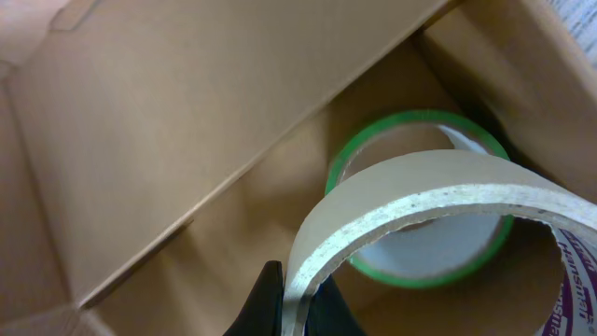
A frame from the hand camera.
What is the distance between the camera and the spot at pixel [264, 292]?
~72 millimetres.
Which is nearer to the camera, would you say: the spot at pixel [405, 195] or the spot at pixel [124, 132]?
The spot at pixel [405, 195].
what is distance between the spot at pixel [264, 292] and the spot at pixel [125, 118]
~100 millimetres.
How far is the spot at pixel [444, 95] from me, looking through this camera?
~180 millimetres.
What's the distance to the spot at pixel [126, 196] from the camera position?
~123 millimetres.
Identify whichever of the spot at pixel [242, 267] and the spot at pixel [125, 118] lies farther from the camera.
The spot at pixel [242, 267].
